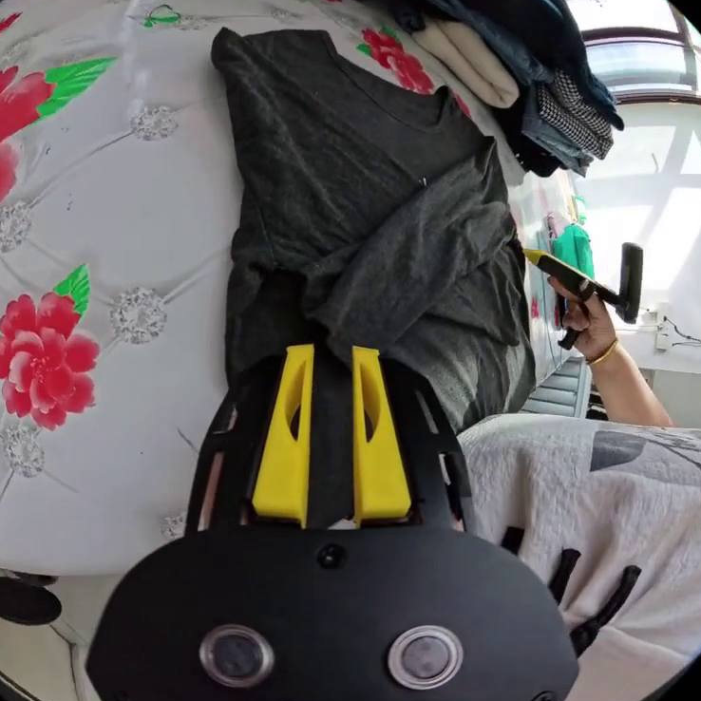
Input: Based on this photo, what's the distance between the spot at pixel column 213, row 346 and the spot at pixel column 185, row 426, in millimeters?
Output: Around 56 mm.
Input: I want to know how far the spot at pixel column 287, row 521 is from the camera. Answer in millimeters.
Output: Around 60 mm.
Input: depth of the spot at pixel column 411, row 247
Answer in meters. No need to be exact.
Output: Around 0.26 m.
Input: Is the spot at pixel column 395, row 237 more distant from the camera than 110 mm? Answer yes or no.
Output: Yes.
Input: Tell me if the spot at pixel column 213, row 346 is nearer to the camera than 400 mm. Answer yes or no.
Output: Yes.
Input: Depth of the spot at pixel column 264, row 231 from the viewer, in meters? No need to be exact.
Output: Around 0.16 m.
